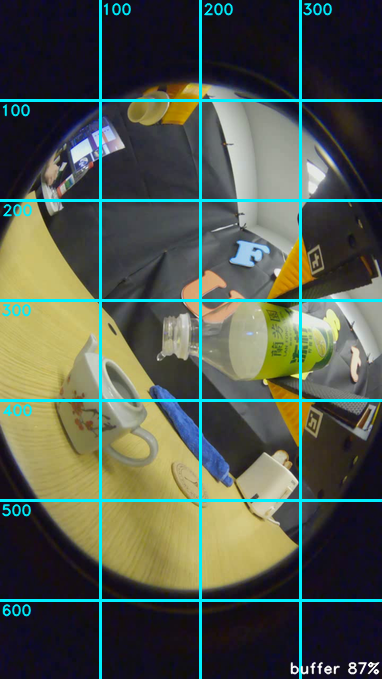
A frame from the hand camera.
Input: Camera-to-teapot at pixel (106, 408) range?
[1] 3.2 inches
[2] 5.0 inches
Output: 1
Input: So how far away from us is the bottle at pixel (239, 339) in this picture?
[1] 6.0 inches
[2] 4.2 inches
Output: 2
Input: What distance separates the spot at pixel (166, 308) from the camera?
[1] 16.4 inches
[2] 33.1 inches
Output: 2
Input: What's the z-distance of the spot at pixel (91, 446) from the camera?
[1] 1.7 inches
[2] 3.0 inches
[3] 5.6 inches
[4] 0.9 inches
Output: 2
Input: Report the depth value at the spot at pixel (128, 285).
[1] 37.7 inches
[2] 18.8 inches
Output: 1
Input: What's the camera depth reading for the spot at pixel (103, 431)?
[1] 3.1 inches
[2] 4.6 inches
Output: 1
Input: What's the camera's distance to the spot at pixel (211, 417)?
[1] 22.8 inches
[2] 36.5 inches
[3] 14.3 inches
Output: 1
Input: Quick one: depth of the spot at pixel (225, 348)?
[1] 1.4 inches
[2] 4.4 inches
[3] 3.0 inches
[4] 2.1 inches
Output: 2
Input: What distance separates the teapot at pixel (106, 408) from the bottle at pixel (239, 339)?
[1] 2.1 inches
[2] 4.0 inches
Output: 2
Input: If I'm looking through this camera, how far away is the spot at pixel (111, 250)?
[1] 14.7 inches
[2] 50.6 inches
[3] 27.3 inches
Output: 3
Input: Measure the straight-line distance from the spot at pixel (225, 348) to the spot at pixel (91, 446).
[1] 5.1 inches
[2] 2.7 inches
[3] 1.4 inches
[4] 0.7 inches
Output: 1
